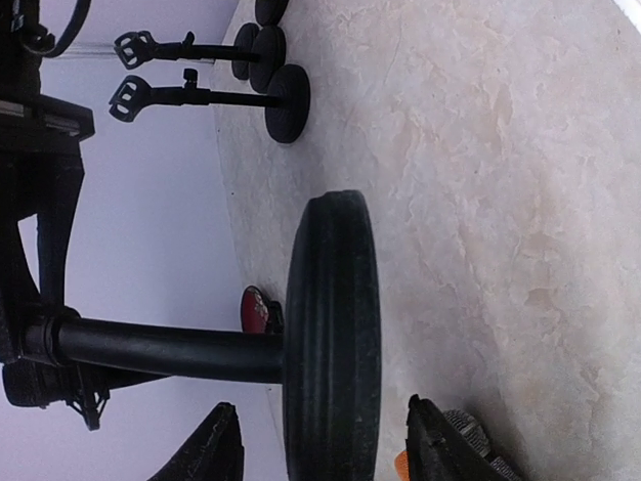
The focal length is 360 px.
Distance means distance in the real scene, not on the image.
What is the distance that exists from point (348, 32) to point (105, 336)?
37.6 centimetres

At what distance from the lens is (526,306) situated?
21.5 cm

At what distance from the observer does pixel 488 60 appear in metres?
0.220

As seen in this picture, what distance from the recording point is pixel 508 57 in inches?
8.10

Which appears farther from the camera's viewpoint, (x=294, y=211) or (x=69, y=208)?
(x=294, y=211)

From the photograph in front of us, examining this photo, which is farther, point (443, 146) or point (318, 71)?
point (318, 71)

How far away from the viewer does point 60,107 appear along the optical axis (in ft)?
0.395

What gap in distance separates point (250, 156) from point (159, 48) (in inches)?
9.93

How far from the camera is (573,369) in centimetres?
18.3

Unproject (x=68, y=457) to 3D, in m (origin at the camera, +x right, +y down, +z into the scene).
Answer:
(-0.436, 0.377, 0.438)

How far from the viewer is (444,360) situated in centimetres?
28.1

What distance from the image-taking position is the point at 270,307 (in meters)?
0.553

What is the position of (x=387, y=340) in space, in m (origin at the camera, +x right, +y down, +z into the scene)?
(0.066, 0.099, 0.345)

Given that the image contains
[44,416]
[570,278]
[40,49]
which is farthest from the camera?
[44,416]

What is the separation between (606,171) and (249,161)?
55.7cm

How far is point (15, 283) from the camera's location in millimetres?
99

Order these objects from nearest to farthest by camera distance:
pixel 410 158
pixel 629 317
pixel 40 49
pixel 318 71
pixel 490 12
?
pixel 40 49 → pixel 629 317 → pixel 490 12 → pixel 410 158 → pixel 318 71

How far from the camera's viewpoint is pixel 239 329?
671 millimetres

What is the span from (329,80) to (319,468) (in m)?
0.403

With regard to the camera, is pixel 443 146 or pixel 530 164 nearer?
pixel 530 164

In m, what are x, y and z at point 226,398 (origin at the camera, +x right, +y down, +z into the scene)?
(-0.173, 0.292, 0.611)

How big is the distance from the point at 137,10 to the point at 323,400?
93.3 centimetres

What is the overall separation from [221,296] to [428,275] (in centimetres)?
48.2
